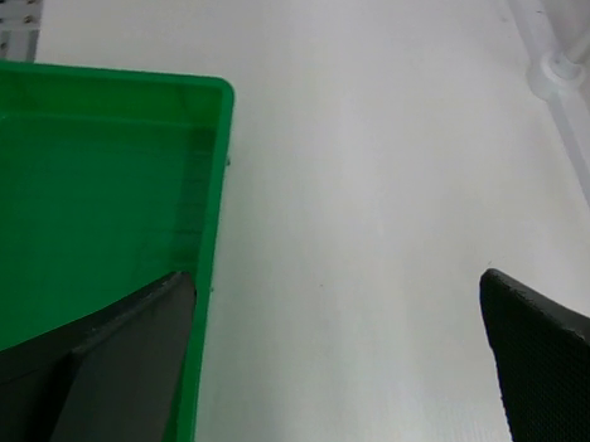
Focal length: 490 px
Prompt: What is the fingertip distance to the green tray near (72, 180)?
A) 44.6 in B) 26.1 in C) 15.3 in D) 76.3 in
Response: C) 15.3 in

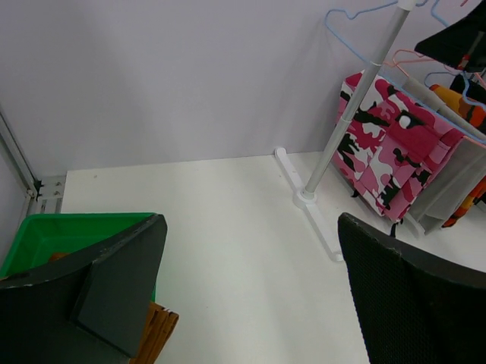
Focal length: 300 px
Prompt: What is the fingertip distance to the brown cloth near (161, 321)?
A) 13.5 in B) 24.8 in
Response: A) 13.5 in

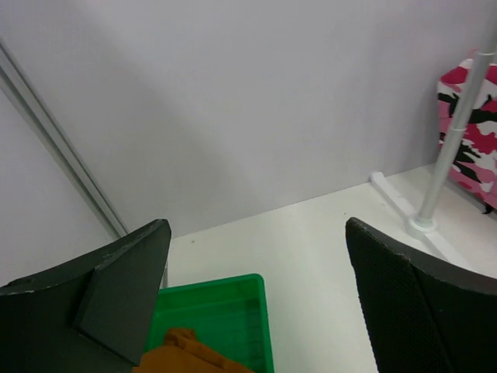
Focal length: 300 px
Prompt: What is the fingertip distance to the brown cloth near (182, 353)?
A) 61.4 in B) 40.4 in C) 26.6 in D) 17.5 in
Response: D) 17.5 in

